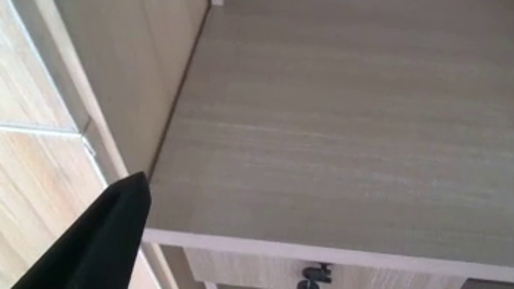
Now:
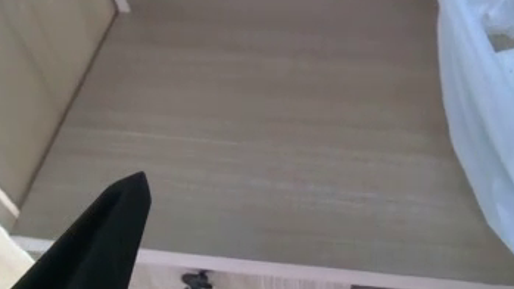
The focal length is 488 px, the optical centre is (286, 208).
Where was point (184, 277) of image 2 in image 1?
[306, 271]
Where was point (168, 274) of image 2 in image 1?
[282, 267]
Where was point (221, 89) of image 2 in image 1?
[326, 84]
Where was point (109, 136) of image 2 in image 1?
[222, 129]
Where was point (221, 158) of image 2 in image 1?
[338, 152]
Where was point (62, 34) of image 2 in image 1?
[175, 26]
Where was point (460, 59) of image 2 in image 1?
out of view
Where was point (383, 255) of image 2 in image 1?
[513, 251]
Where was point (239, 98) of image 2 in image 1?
[345, 93]
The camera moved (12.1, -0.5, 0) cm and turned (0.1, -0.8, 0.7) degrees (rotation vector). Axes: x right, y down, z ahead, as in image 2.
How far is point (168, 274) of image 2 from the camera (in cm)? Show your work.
In image 1: (282, 267)
Lens distortion: small
Corrected for the turn = (282, 267) rotated by (-0.1, 0.8, -0.7) degrees = (290, 268)
Shift in x = 290 - 168 = 122 px
Pixels from centre = 290 - 286 = 4 px
Depth = (focal length * move right - pixels from centre * move ahead) / shift = (488 * 12.1 - 4 * 0) / 122 = (5904.8 - 0) / 122 = 5904.8 / 122 = 48.4 cm
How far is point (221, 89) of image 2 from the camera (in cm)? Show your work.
In image 1: (326, 84)
Lens distortion: small
Corrected for the turn = (326, 84) rotated by (-0.1, 0.8, -0.7) degrees = (331, 84)
Shift in x = 331 - 221 = 110 px
Pixels from centre = 331 - 286 = 45 px
Depth = (focal length * move right - pixels from centre * move ahead) / shift = (488 * 12.1 - 45 * 0) / 110 = (5904.8 - 0) / 110 = 5904.8 / 110 = 53.7 cm
